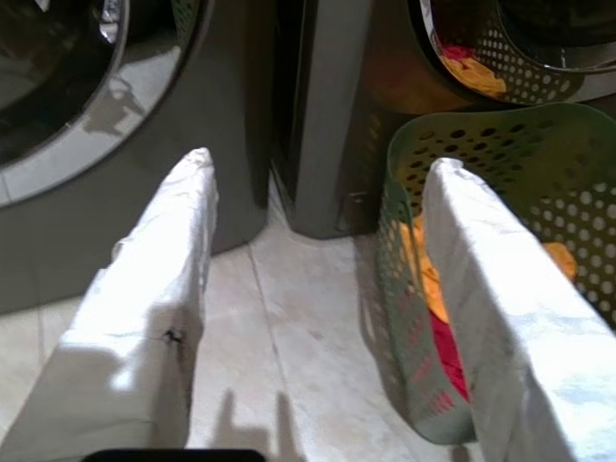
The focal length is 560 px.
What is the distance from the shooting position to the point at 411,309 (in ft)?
2.037

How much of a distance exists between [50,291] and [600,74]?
76.5 cm

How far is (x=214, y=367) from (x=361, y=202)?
320 mm

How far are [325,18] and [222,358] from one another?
0.506 m

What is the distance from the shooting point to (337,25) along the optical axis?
533 mm

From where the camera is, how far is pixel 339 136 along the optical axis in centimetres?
68.3

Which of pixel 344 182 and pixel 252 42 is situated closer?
pixel 252 42

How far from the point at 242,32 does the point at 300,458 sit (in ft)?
1.820

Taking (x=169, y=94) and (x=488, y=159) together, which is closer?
(x=169, y=94)

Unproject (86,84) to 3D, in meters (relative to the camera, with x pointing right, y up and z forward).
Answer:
(-0.198, 0.130, 0.482)

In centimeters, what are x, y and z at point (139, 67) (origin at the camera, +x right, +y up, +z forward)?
(-15.2, 14.5, 48.4)

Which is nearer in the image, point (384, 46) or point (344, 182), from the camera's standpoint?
point (384, 46)

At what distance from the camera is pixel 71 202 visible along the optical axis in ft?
2.069

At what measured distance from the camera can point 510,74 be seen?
2.032 feet

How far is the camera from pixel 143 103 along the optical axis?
52.5 centimetres

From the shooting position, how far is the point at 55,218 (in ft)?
2.117

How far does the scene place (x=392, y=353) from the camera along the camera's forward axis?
84.6 cm

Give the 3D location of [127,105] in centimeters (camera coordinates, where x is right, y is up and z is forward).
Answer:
(-17.2, 11.9, 51.8)

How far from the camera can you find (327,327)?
2.816 ft

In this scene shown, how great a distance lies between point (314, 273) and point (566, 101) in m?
0.428

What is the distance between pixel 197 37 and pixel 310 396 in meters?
0.525
